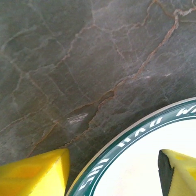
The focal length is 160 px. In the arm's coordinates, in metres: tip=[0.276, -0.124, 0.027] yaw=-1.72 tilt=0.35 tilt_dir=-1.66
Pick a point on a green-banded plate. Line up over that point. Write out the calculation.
Green-banded plate: pixel (146, 163)
Spot straight below the gripper: (112, 156)
Gap right in the image ≈ 0.027 m
Gap up in the image ≈ -0.021 m
Image right, in the arm's axes = (cos(yaw), sin(yaw)) = (cos(-1.72), sin(-1.72)) = (-0.149, -0.989)
Image up, in the arm's axes = (-sin(yaw), cos(yaw)) = (0.989, -0.149)
Move = gap right * image right + gap up * image up = 0.027 * (-0.149, -0.989) + (-0.021) * (0.989, -0.149) = (-0.025, -0.024) m
New position = tip + move = (0.276, -0.124) + (-0.025, -0.024) = (0.251, -0.148) m
Distance to move = sqrt((-0.025)^2 + (-0.024)^2) = 0.035 m
Lined up before moving (within 0.02 m)? 0.035 >= 0.02, so no
